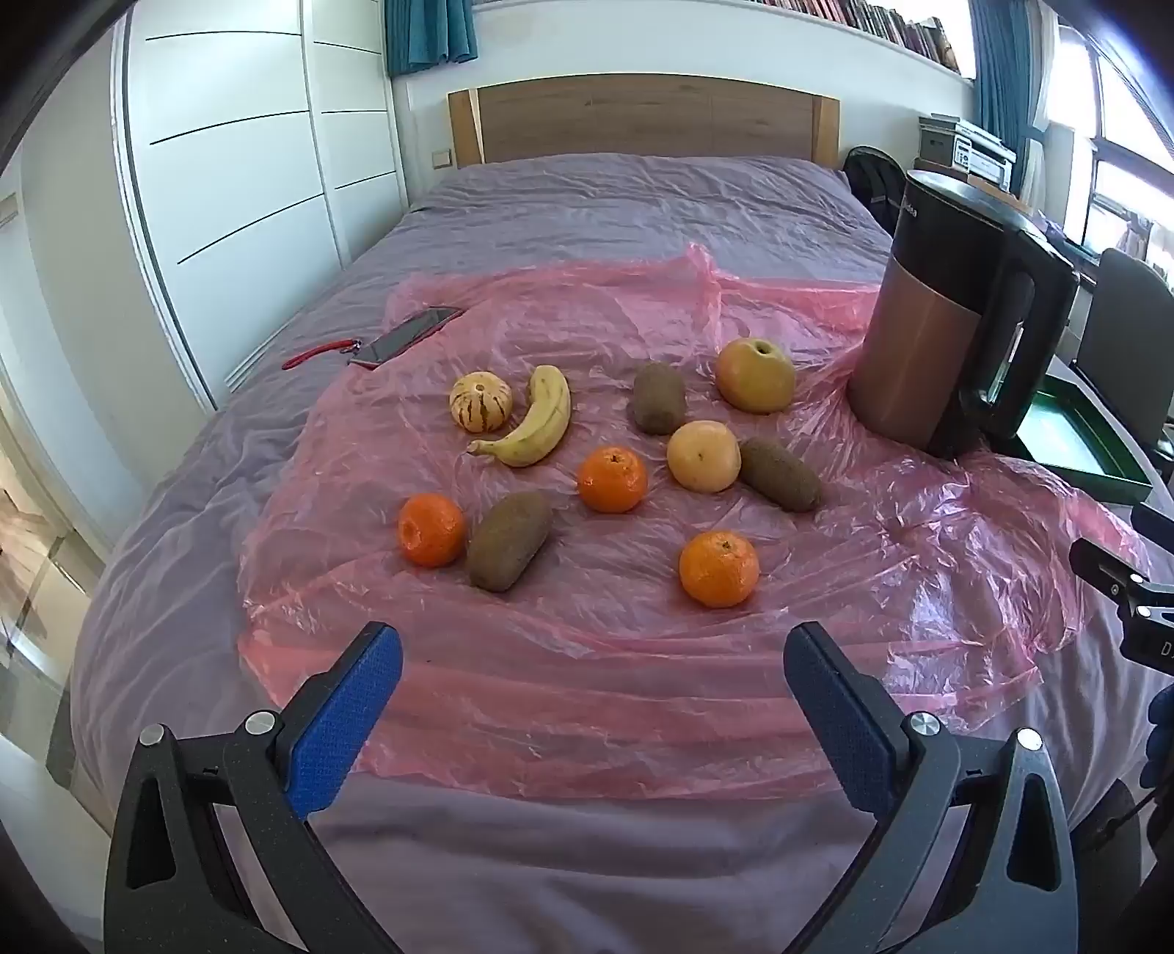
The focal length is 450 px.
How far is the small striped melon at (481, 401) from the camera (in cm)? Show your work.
Actual size ≈ 5.4 cm
Edge pixels: (449, 405), (514, 398)
Size in the image = sqrt((514 - 449)^2 + (405 - 398)^2) = 65 px
Distance = focal length * actual size / size in the image = 450 * 5.4 / 65 = 37.4 cm
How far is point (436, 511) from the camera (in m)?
0.271
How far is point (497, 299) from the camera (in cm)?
52.4
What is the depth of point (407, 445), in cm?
34.2
